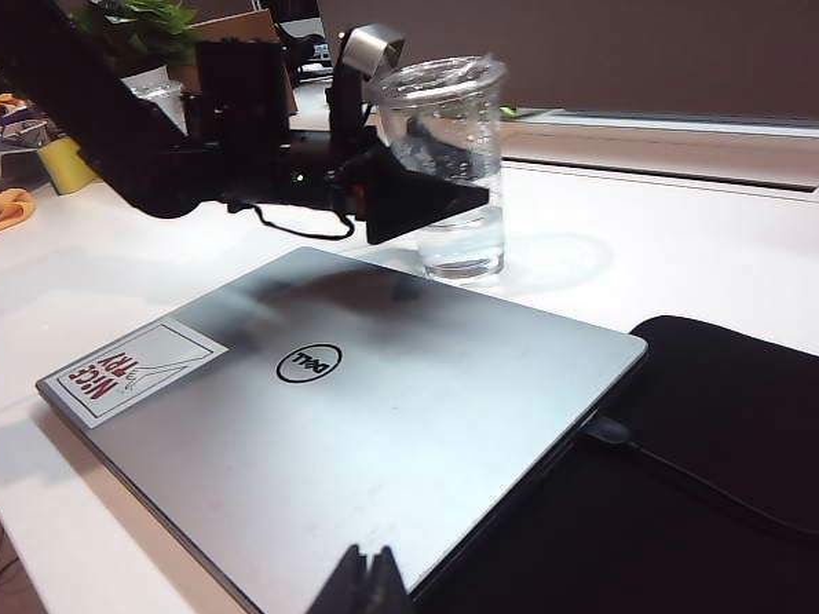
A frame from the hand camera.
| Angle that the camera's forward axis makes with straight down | 61° |
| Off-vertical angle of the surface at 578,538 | 89° |
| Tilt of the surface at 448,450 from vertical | 90° |
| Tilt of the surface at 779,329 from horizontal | 0° |
